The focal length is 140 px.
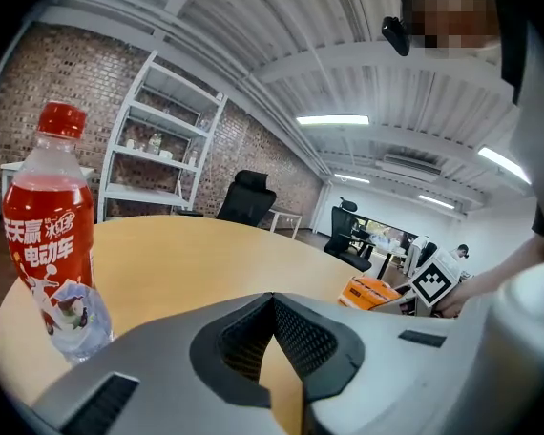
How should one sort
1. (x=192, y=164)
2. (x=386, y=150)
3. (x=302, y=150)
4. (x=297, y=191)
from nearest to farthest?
(x=192, y=164), (x=386, y=150), (x=302, y=150), (x=297, y=191)

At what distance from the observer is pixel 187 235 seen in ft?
1.536

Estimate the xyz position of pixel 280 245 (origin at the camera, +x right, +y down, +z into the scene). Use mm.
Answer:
(38, 134, 678)

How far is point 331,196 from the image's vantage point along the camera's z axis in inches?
215.56

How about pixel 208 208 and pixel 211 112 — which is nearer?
pixel 211 112

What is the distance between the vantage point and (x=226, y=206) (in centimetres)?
129.6

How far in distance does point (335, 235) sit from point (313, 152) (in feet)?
9.836

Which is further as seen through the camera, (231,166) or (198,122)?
(231,166)

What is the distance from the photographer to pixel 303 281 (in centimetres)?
40.6

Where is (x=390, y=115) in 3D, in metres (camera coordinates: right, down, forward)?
(2.035, -1.754, 1.755)

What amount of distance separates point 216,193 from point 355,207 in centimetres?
226.6

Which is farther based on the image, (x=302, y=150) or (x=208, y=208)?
(x=302, y=150)

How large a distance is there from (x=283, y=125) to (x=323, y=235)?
444.4 centimetres

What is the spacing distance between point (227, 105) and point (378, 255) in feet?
21.697

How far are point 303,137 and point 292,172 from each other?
113.6cm

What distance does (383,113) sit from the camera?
70.43 inches

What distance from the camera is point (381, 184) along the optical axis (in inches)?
167.86

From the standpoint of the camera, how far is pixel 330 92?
186.3cm

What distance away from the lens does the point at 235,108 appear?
216.8 centimetres

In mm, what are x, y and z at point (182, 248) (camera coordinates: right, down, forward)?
(-256, 89, 376)

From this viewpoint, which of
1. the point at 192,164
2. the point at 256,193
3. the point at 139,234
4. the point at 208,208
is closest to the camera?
the point at 139,234

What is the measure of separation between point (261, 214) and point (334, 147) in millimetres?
3891

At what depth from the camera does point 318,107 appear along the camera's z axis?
2.386 meters
